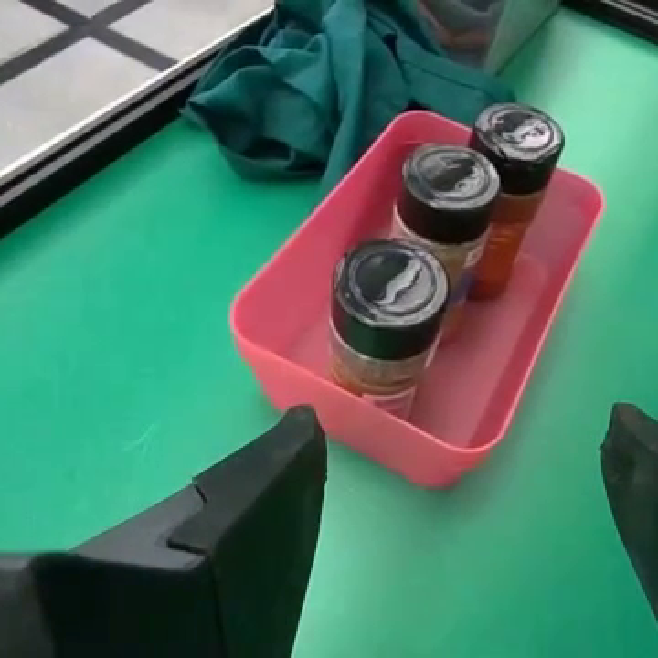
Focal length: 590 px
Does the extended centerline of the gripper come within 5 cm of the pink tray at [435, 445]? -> nope
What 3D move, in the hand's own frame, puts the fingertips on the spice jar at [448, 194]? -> right 0.7 cm; up 2.6 cm; forward 15.8 cm
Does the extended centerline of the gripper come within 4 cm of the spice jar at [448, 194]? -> yep
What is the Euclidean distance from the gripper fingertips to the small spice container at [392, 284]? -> 11.7 cm
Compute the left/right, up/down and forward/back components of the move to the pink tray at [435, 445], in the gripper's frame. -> right 0.1 cm; down 6.5 cm; forward 10.7 cm
